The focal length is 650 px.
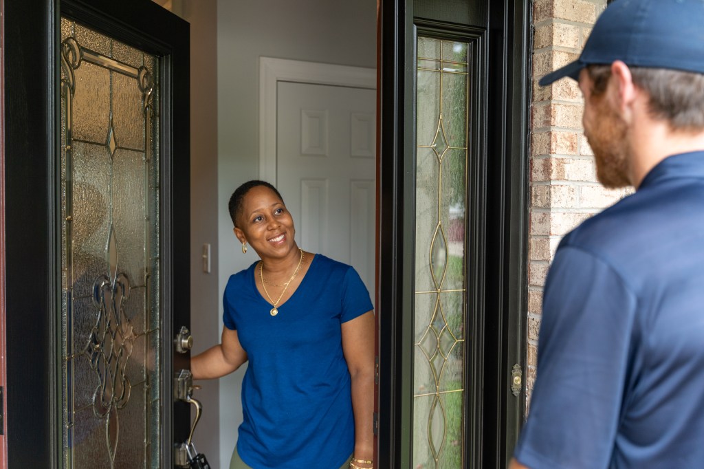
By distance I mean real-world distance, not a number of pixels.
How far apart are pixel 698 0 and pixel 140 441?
74.6 inches

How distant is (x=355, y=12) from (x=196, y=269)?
161 centimetres

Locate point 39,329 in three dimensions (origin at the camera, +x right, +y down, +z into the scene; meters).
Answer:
(-0.73, 0.22, 1.51)

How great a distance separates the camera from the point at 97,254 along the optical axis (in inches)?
71.9

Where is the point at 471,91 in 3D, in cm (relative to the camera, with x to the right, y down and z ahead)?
(37, -44, 201)

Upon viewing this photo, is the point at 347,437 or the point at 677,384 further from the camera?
the point at 347,437

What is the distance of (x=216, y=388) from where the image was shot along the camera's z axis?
3311 mm

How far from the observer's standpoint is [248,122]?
3.25m

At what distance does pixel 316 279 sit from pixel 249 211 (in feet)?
1.18

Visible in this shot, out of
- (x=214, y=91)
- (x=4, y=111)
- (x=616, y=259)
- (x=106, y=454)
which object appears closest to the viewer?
(x=616, y=259)

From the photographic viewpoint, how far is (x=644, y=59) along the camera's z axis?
874mm

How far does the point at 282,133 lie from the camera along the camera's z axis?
334 cm

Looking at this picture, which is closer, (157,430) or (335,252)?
(157,430)

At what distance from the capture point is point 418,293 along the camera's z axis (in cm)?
198

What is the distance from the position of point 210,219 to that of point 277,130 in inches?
22.4

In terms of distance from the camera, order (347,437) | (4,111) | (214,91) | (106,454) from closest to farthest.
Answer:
(4,111)
(106,454)
(347,437)
(214,91)

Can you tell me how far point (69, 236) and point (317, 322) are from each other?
0.90 meters

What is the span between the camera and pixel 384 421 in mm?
1937

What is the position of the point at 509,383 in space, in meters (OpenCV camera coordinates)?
(0.49, 0.46, 2.02)

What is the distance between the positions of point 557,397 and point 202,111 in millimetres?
2835

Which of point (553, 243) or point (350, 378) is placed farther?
point (350, 378)

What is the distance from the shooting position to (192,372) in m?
2.47

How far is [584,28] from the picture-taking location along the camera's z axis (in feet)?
6.59
